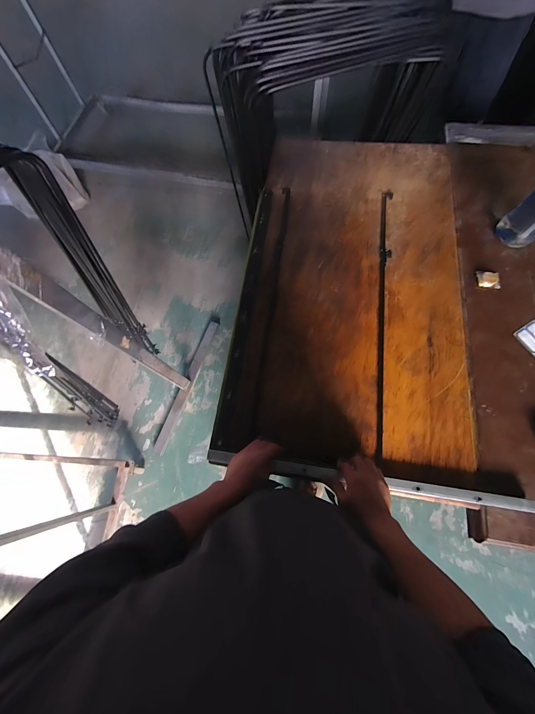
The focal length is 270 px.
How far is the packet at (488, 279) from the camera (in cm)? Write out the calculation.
Edge pixels: (476, 280), (500, 280)
Physical size ≈ 7.0 cm
Apparent size = 500 - 476 = 24 px
Depth = focal length * physical size / apparent size = 270 * 7.0 / 24 = 78.8 cm
